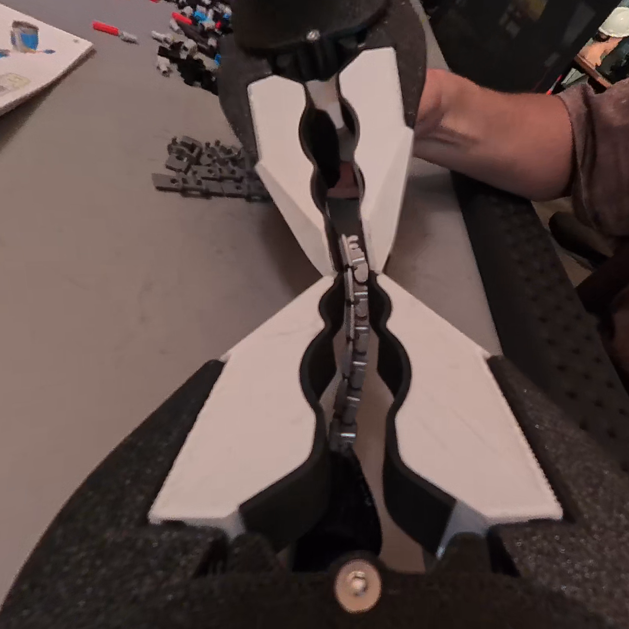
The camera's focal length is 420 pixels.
The grey table at pixel 25,355 lies at roughly 7 inches from the camera.
The camera sees the surface at 612,38 at a depth of 118 inches.
The picture puts the surface at 272,9 at a depth of 8 inches.
The distance from the camera to the surface at 229,472 is 3 inches.
The camera is separated from the surface at 244,218 by 10 inches.
